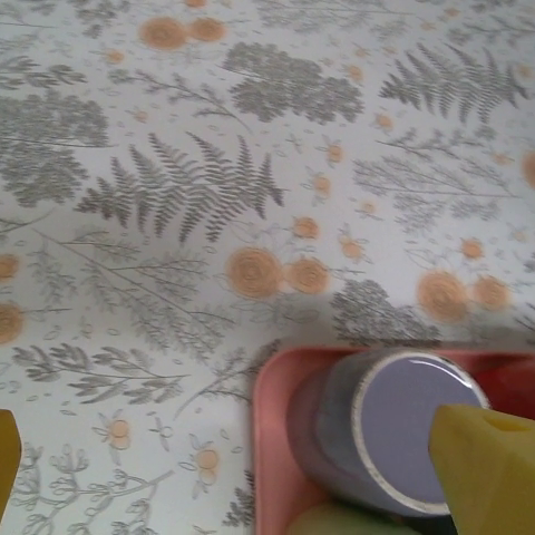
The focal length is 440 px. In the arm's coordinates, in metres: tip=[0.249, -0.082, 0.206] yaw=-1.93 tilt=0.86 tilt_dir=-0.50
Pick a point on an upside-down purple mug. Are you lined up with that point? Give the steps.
Upside-down purple mug: at (407, 428)
Where the gripper would land, going straight down: (175, 443)
Gap right in the image ≈ 0.104 m
Gap up in the image ≈ 0.004 m
Image right, in the arm's axes = (cos(yaw), sin(yaw)) = (cos(-1.93), sin(-1.93)) = (-0.352, -0.936)
Image up, in the arm's axes = (-sin(yaw), cos(yaw)) = (0.936, -0.352)
Move = gap right · image right + gap up · image up = 0.104 · (-0.352, -0.936) + 0.004 · (0.936, -0.352) = (-0.033, -0.099) m
Goal = tip + move = (0.249, -0.082) + (-0.033, -0.099) = (0.216, -0.181) m
Distance to move = √((-0.033)² + (-0.099)²) = 0.104 m
Lined up (within 0.02 m)? 0.104 ≥ 0.02, so no
